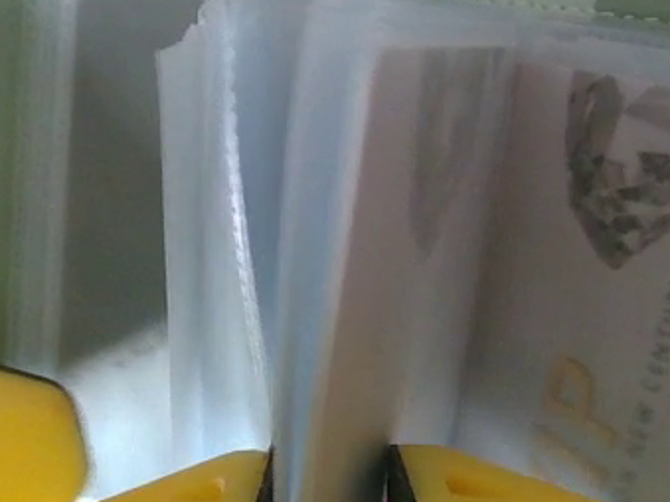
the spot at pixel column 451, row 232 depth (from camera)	10.4 centimetres
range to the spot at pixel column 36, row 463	9.7 centimetres
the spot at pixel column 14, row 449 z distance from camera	9.4 centimetres
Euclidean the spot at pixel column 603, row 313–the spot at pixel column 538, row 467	2.5 centimetres
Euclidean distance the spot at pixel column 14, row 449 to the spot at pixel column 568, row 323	7.2 centimetres
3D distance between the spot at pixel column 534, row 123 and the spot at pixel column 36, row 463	7.8 centimetres
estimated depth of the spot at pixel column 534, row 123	10.6 centimetres
